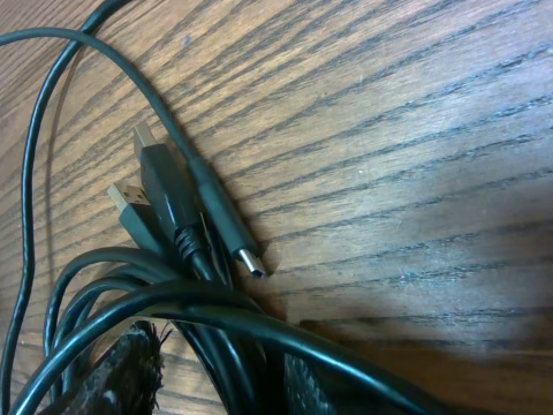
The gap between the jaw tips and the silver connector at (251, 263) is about 2 centimetres.
